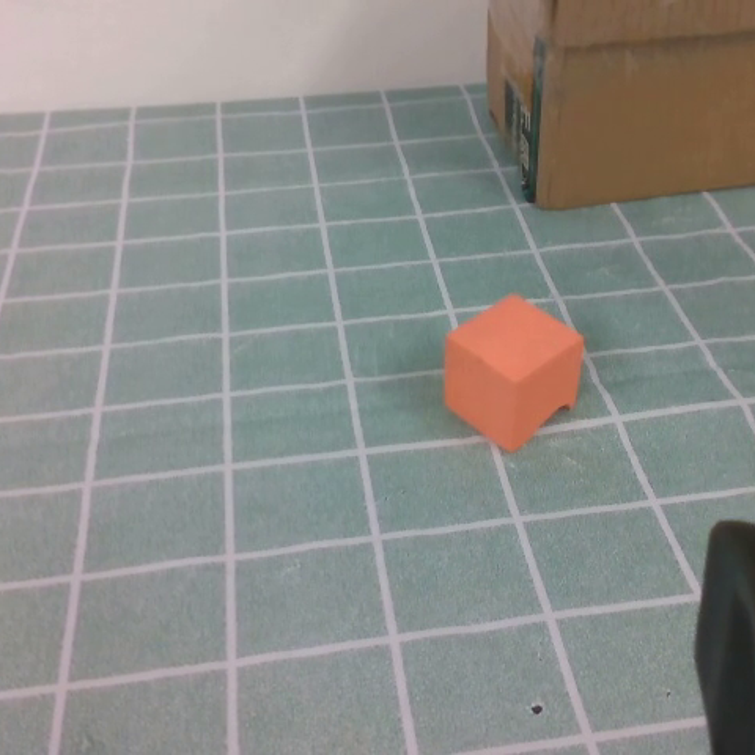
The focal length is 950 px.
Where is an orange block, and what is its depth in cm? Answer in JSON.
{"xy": [511, 360], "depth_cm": 33.0}
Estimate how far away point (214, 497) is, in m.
0.333
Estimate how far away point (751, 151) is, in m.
0.469
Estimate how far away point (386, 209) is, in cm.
47.8
